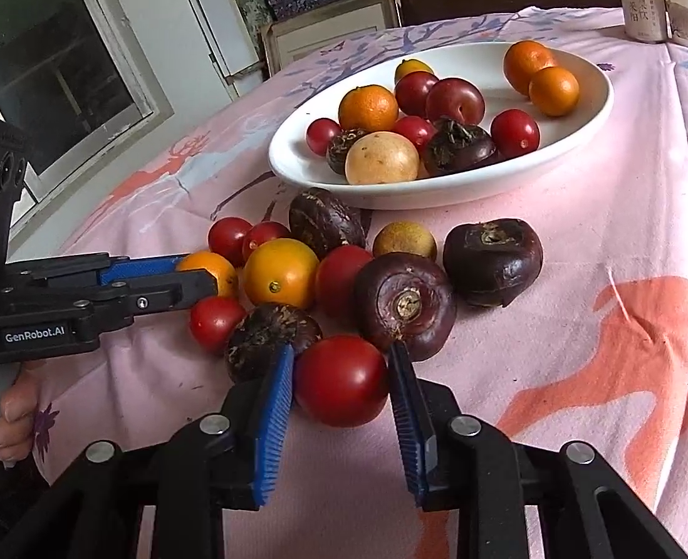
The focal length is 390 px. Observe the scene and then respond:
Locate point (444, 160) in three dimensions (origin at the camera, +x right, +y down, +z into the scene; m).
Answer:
(0.053, -0.062, 0.193)

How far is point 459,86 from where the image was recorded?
8.87 inches

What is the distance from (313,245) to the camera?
182 mm

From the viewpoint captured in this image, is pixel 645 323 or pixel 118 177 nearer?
pixel 645 323

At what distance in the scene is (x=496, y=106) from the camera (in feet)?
0.868

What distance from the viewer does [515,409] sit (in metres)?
0.112

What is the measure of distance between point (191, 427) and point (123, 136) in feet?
4.850

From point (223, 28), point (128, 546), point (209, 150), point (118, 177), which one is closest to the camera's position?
point (128, 546)

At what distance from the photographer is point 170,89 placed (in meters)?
1.253

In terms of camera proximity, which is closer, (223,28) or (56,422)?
(56,422)

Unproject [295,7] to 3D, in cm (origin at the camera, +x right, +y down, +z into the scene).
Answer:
(-21.6, -119.9, 139.5)

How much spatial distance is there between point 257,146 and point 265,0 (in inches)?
61.61

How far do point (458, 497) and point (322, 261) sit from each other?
118 mm

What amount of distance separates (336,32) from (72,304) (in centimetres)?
148.8

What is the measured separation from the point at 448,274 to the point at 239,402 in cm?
9.5

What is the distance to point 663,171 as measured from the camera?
0.517 feet

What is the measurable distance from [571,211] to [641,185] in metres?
0.049

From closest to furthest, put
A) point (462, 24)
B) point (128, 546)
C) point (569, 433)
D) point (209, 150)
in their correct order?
point (128, 546), point (569, 433), point (209, 150), point (462, 24)

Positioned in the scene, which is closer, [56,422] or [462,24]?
[56,422]

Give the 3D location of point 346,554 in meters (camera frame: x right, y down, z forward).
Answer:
(0.001, 0.081, 0.092)

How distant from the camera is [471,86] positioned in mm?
226

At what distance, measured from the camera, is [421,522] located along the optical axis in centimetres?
9.4

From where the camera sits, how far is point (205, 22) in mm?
1259
